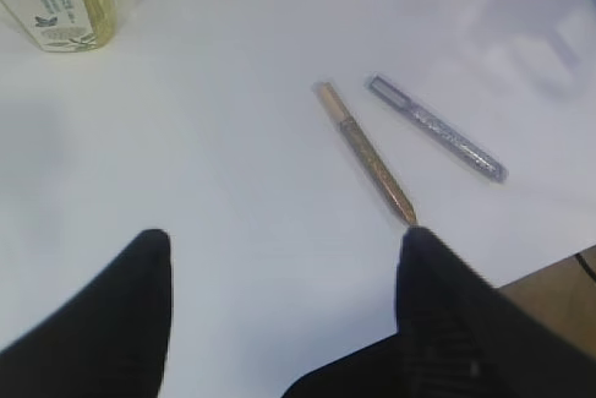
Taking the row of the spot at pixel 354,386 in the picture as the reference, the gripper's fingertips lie above it.
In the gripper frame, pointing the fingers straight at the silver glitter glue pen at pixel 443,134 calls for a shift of 12.7 centimetres to the right and 11.3 centimetres down.
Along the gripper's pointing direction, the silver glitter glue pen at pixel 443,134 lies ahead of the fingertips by 33.3 centimetres.
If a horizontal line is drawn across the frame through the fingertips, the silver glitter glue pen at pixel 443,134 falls above it.
